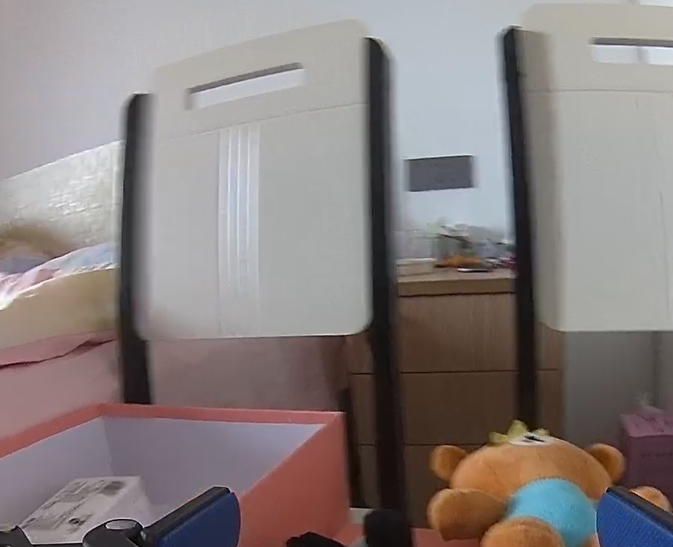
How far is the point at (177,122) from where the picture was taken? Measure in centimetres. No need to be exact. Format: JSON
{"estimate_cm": 60}

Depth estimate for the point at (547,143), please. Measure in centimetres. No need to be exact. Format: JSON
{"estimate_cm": 46}

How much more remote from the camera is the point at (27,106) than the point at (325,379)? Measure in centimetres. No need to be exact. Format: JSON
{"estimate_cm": 67}

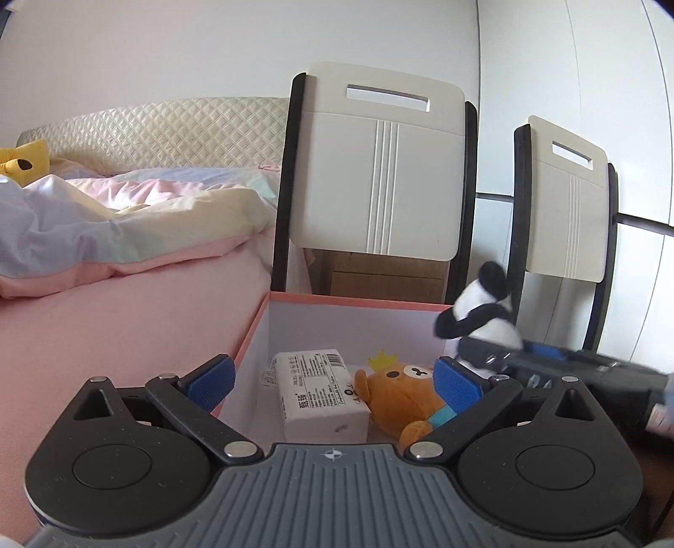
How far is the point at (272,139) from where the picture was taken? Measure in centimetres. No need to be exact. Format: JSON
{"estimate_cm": 113}

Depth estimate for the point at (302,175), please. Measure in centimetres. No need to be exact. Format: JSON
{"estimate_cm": 47}

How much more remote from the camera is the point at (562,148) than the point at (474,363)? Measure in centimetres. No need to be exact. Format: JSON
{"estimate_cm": 33}

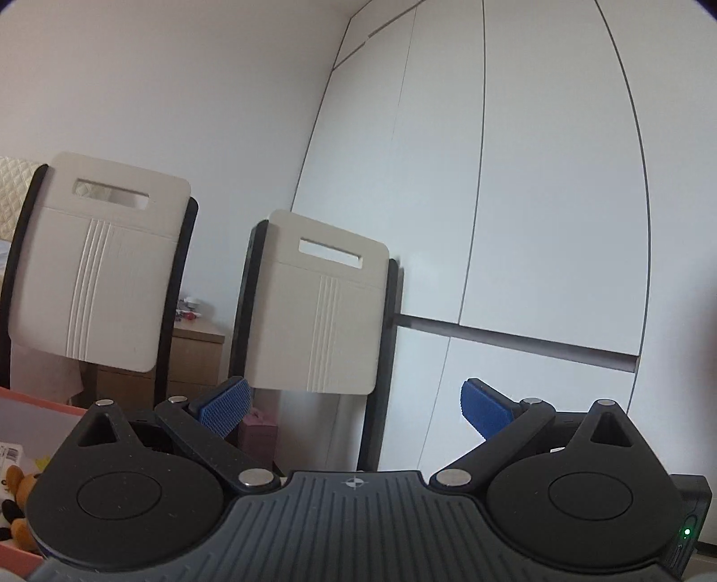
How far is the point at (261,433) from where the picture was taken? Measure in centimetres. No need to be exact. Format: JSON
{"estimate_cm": 113}

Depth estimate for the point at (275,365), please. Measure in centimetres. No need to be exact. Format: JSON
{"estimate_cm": 57}

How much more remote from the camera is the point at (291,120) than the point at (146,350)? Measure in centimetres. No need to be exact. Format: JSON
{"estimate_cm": 98}

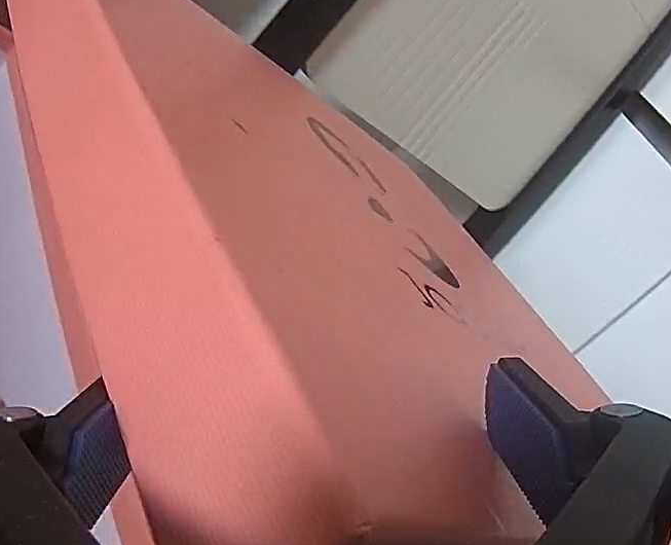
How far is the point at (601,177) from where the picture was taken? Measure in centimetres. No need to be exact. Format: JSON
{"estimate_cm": 68}

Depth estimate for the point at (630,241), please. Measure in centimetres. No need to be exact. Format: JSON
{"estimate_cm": 64}

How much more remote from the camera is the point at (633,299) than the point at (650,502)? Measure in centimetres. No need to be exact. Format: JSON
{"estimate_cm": 55}

